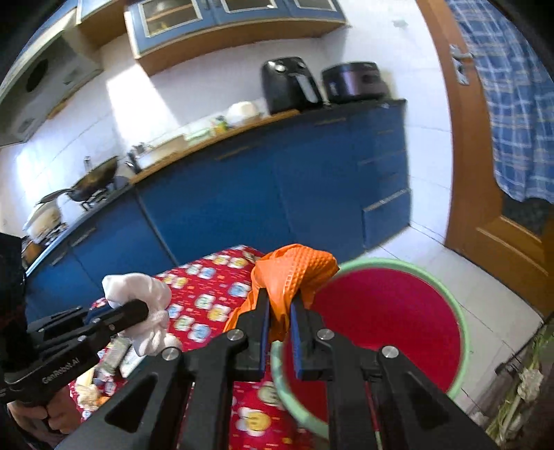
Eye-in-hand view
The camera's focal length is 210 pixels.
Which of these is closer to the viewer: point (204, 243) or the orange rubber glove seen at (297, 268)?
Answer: Closer: the orange rubber glove seen at (297, 268)
